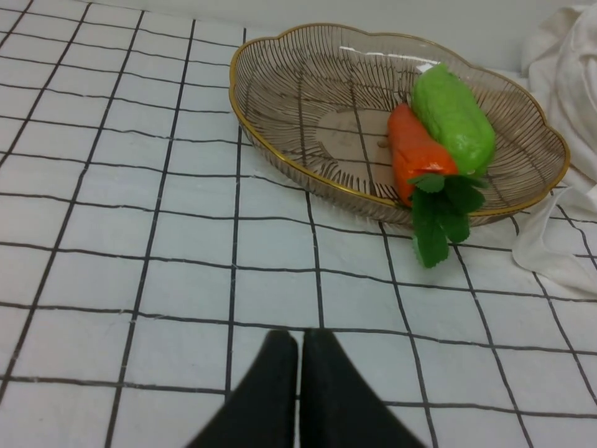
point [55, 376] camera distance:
23.6 cm.
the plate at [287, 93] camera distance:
45.0 cm.
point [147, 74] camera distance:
44.0 cm.
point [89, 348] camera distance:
25.0 cm.
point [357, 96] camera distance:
47.4 cm.
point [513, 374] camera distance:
29.3 cm.
